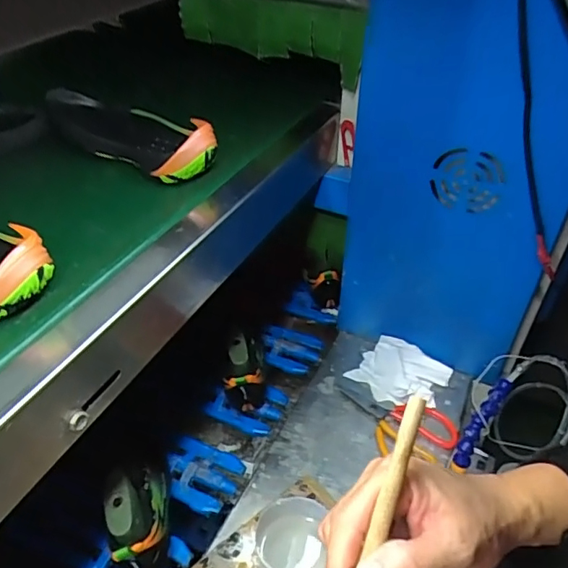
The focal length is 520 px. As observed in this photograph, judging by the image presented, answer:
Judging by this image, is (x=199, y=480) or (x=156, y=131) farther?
(x=199, y=480)

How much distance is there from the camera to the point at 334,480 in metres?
0.73

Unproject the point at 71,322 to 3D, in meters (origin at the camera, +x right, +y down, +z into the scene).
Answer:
(-0.181, 0.033, 0.441)

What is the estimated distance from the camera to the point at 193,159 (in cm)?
58.2

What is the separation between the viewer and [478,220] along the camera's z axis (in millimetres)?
728

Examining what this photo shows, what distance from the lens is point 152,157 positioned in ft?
2.06

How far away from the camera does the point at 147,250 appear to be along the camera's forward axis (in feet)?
1.63

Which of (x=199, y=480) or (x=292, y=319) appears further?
(x=292, y=319)

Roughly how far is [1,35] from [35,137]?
71.2 cm

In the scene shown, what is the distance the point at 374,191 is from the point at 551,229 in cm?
25.6

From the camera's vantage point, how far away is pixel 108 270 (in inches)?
18.64

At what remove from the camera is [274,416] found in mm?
873

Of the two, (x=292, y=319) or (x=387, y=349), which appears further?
(x=292, y=319)

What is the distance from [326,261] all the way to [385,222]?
23.6cm

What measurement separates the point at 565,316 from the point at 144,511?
1.28 metres

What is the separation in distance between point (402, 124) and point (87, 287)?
0.38 m

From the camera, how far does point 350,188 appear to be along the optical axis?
0.82 m

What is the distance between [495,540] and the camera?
295 millimetres

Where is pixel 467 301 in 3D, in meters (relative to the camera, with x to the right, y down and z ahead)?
(0.307, 0.030, 0.868)

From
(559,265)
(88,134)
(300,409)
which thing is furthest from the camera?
(300,409)

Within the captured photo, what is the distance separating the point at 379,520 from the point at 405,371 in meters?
0.60

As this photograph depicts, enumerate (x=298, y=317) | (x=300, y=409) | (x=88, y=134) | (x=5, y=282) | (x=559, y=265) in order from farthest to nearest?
(x=298, y=317) > (x=300, y=409) > (x=559, y=265) > (x=88, y=134) > (x=5, y=282)

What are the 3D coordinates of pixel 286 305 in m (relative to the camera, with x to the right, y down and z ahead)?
(0.006, 0.048, 1.160)
